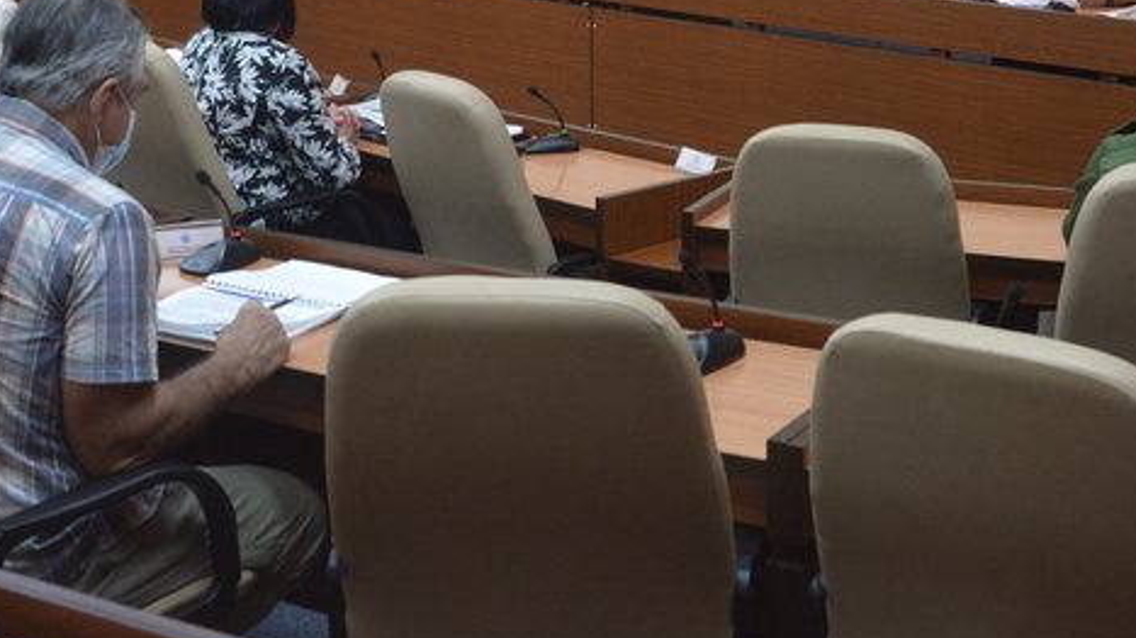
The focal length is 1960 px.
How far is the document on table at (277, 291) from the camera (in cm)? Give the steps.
Edges: (159, 300), (392, 283)
True span across the line of sight ≈ 37.0 cm
Span in the image = √((392 − 159)² + (300 − 283)²) = 234 px
Distance = focal length × true span / span in the image = 1960 × 37.0 / 234 = 309.9 cm
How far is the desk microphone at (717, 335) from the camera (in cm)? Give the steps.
Edges: (681, 250), (726, 367)
True span across the line of sight ≈ 17.9 cm
Span in the image = √((726 − 681)² + (367 − 250)²) = 125 px
Distance = focal length × true span / span in the image = 1960 × 17.9 / 125 = 280.7 cm
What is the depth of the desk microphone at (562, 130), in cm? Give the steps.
Edges: (536, 85), (536, 154)
True span across the line of sight ≈ 16.5 cm
Span in the image = 154 − 85 = 69 px
Distance = focal length × true span / span in the image = 1960 × 16.5 / 69 = 468.7 cm
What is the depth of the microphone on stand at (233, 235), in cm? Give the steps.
Edges: (203, 169), (203, 275)
True span across the line of sight ≈ 17.8 cm
Span in the image = 275 − 169 = 106 px
Distance = focal length × true span / span in the image = 1960 × 17.8 / 106 = 329.1 cm
